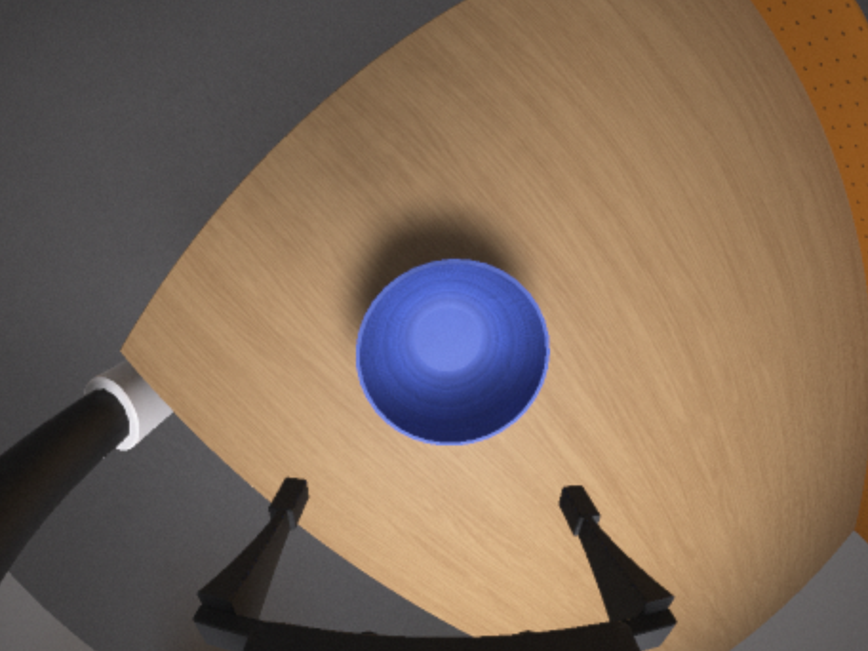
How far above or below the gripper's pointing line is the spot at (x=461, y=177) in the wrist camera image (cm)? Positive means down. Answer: -15.2
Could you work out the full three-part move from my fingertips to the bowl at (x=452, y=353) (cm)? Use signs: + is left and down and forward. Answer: -2.0, -0.5, 19.5
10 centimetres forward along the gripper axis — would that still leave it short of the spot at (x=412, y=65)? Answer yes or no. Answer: yes
